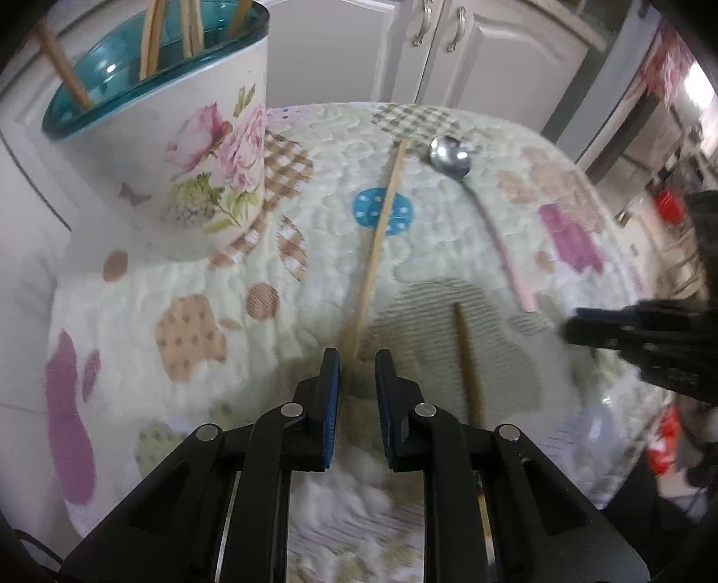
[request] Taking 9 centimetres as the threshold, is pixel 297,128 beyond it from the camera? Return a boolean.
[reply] true
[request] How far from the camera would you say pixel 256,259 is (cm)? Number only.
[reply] 15.3
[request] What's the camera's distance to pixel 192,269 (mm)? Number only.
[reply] 146
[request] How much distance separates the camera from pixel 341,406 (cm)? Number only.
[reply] 12.5
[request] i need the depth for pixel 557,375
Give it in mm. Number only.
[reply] 141
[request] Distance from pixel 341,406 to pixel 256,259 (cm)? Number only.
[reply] 9.4
